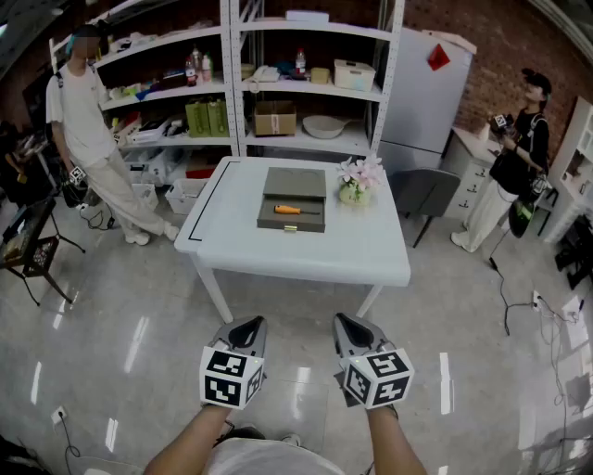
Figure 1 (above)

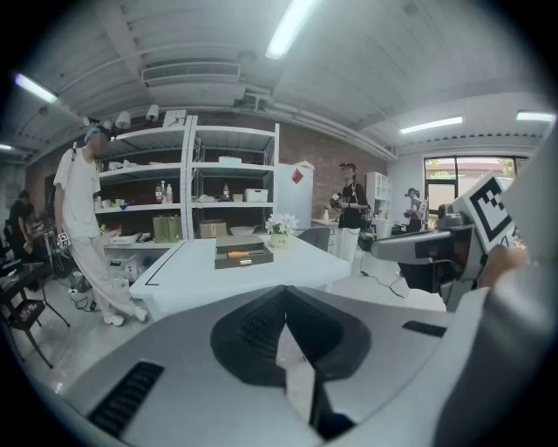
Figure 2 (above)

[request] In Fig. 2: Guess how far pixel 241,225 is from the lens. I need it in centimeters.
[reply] 204 cm
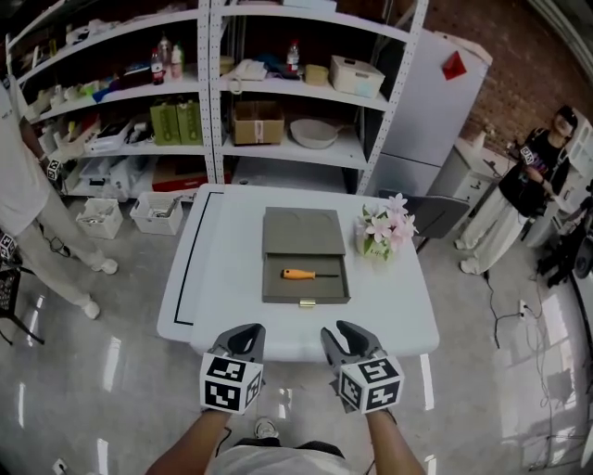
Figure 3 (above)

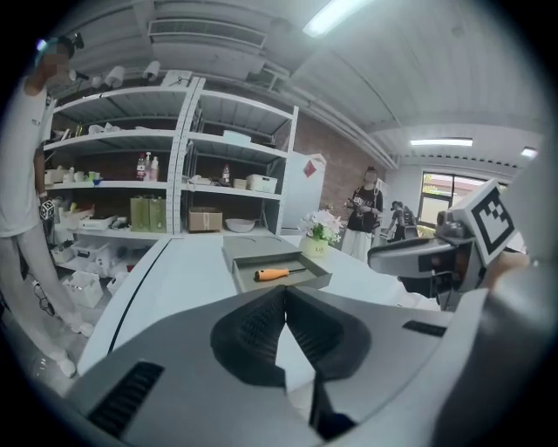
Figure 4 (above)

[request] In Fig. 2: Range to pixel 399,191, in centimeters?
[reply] 301 cm
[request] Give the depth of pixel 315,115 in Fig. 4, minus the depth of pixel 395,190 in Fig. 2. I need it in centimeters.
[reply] -137 cm
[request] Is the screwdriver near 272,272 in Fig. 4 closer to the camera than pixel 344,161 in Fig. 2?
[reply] yes
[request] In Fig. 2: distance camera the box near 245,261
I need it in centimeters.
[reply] 49 cm
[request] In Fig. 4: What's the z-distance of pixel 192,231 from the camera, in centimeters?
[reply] 105 cm
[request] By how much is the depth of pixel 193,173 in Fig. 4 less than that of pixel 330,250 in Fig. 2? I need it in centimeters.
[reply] 85 cm
